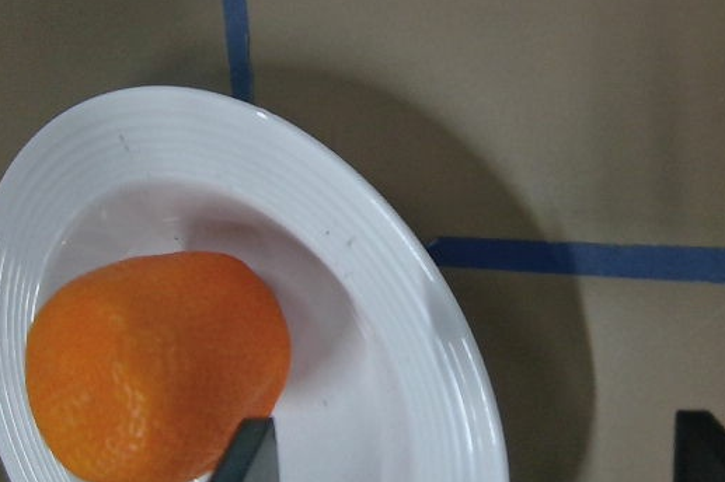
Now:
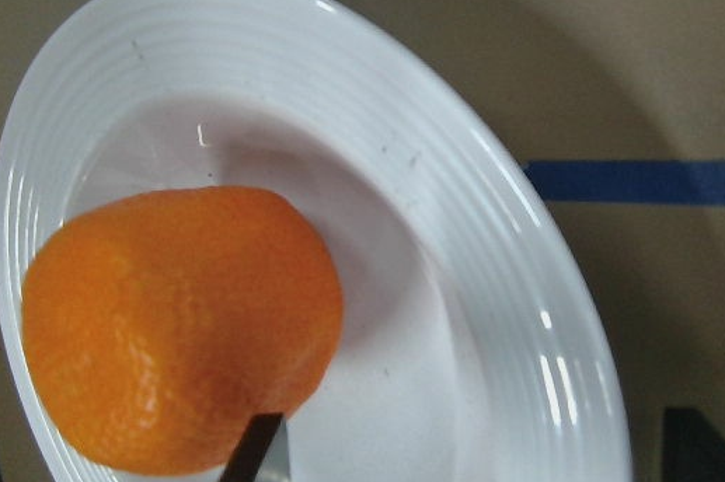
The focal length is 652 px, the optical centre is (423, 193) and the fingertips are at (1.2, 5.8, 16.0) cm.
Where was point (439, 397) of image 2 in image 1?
[368, 423]
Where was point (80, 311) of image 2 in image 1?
[81, 359]
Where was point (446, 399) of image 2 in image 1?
[374, 424]
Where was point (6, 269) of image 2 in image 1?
out of view
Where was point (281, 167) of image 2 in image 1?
[239, 236]
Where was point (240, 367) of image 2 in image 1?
[212, 402]
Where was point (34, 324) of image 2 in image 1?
[37, 369]
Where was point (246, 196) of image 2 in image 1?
[213, 262]
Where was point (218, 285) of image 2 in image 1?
[195, 337]
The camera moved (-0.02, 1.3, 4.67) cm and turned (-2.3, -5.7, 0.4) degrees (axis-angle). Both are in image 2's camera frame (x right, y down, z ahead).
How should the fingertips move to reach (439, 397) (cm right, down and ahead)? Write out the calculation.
Match in image 1: (368, 423)
Lens distortion: small
With the camera's turn undone = (368, 423) rotated by (2.3, 5.7, -0.4) degrees = (435, 393)
Disparity in x = 435 - 439 = -4 px, too small to triangulate
Depth by eye ≈ 17.7 cm
Right of the camera = (x - centre x) × depth / focal length = (439 - 423) × 17.7 / 652 = 0.4 cm
Down from the camera = (y - centre y) × depth / focal length = (397 - 193) × 17.7 / 652 = 5.5 cm
From the fingertips = (right, down, depth) - fingertips = (0.4, 5.5, 17.7) - (1.2, 5.8, 16.0) = (-0.8, -0.3, 1.7) cm
Between the fingers? no
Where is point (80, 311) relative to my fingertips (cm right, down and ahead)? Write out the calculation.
Match in image 1: (81, 359)
Lens distortion: small
With the camera's turn undone = (81, 359) rotated by (2.3, 5.7, -0.4) degrees = (164, 327)
Disparity in x = 164 - 80 = 84 px
Pixels from centre = 164 - 423 = -259 px
Depth = (focal length × move right - pixels from centre × move ahead) / disparity = (652 × (-0.02) - (-259) × 4.67) / 84 = (-13.04 - (-1209.53)) / 84 = 1196.49 / 84 = 14.2 cm
Right of the camera = (x - centre x) × depth / focal length = (80 - 423) × 14.2 / 652 = -7.5 cm
Down from the camera = (y - centre y) × depth / focal length = (311 - 193) × 14.2 / 652 = 2.6 cm
From the fingertips = (right, down, depth) - fingertips = (-7.5, 2.6, 14.2) - (1.2, 5.8, 16.0) = (-8.7, -3.2, -1.8) cm
Between the fingers? no
